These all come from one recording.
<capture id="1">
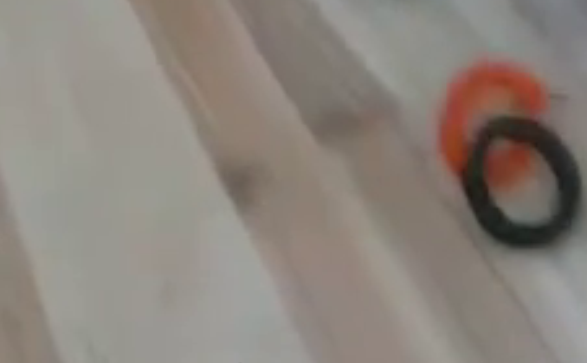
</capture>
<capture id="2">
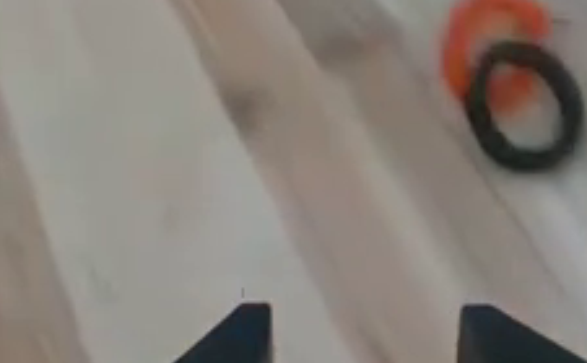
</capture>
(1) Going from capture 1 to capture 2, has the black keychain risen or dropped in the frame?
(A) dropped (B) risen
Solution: (B)
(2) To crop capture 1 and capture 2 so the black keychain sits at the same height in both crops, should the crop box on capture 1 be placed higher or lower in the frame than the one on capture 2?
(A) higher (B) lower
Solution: (B)
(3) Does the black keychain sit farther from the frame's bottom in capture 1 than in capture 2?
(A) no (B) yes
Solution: (A)
